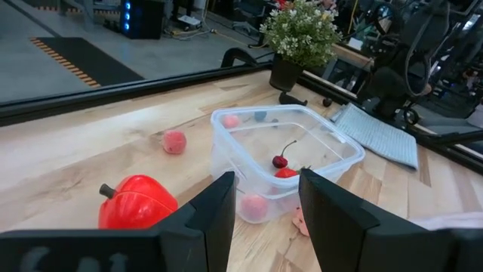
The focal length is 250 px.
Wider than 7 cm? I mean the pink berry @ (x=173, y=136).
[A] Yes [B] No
[B] No
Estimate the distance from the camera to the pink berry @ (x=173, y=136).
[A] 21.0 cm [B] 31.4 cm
[B] 31.4 cm
